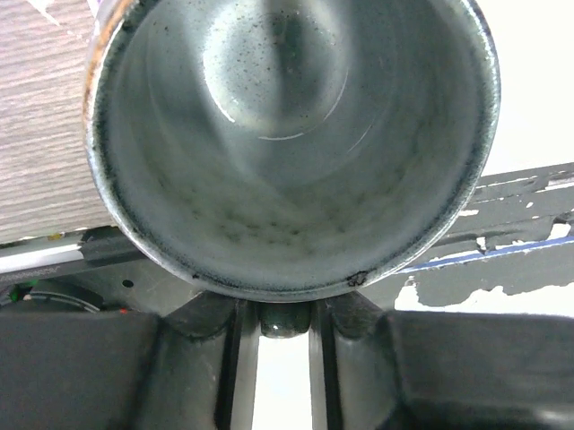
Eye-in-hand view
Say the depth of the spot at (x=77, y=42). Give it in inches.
5.1 in

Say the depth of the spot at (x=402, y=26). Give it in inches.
3.5 in

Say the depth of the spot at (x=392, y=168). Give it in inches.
4.0 in

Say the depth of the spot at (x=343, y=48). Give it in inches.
4.6 in

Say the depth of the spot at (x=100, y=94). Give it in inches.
2.5 in

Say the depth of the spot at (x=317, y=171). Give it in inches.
4.7 in

